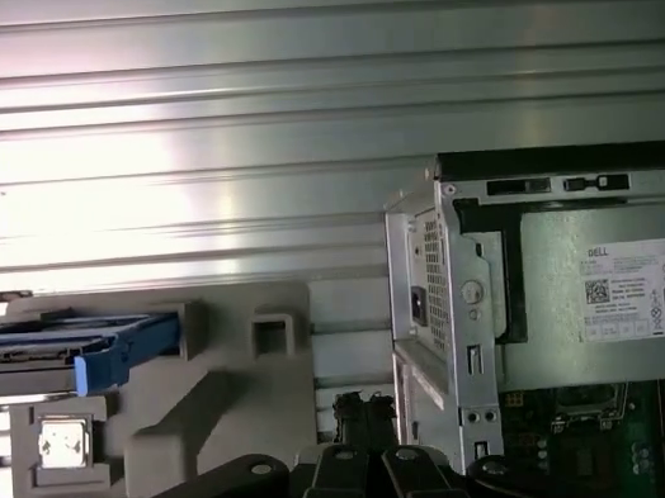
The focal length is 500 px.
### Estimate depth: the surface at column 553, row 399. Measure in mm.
About 350 millimeters.

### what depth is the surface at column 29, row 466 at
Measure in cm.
The surface at column 29, row 466 sits about 34.7 centimeters away.

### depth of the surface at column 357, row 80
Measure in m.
0.371 meters, roughly.

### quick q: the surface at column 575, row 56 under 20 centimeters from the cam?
No.

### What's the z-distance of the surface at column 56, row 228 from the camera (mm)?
Approximately 364 millimeters.

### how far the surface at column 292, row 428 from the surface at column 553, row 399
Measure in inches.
Just about 7.3 inches.

